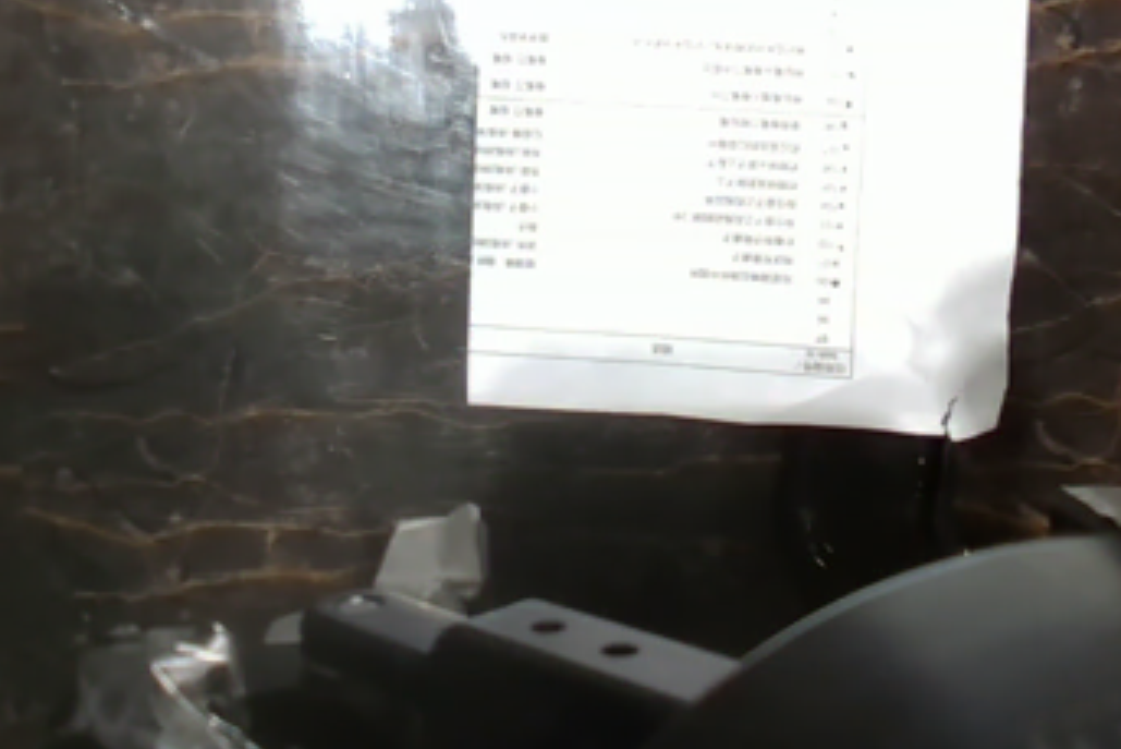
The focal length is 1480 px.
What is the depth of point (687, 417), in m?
0.419
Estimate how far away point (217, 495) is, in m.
0.426
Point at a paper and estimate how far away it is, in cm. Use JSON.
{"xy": [746, 34], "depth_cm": 41.5}
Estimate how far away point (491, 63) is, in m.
0.419
